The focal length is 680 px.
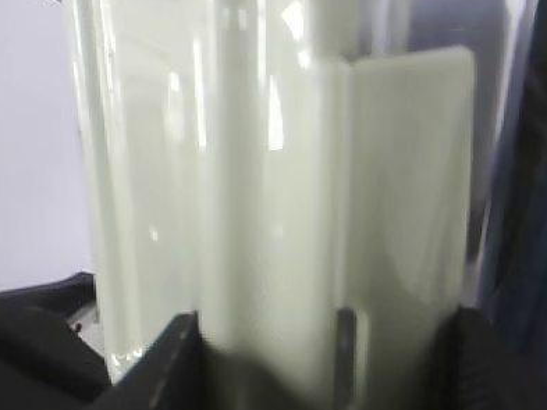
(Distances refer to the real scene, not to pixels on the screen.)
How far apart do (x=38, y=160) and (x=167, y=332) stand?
626mm

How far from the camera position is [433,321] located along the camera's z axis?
0.10 meters

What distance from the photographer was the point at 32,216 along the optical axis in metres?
0.71

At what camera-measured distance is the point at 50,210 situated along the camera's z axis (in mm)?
713

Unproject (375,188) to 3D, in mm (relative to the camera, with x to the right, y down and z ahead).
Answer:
(13, -2, 88)

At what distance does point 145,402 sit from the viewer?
0.09m

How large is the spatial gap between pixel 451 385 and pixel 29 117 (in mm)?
637

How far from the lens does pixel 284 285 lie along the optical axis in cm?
9.5

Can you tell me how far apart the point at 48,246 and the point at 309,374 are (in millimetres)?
674

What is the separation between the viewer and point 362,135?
0.281 feet

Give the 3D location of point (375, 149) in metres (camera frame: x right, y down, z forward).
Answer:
(0.013, -0.007, 0.086)

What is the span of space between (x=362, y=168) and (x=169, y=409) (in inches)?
1.52

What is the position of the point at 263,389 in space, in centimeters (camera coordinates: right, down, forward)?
(-0.1, 2.7, 10.0)

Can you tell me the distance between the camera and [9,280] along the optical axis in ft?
2.40

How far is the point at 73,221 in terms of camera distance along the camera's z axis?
72.4 cm

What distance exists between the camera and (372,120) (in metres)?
0.09
